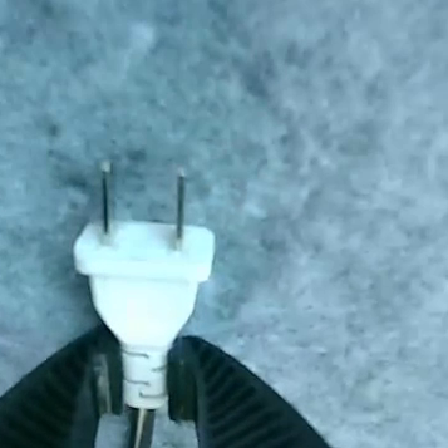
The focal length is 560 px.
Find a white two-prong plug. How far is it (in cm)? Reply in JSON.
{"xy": [146, 267], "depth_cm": 10.4}
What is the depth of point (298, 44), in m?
0.106
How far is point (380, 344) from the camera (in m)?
0.132
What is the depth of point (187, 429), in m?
0.135
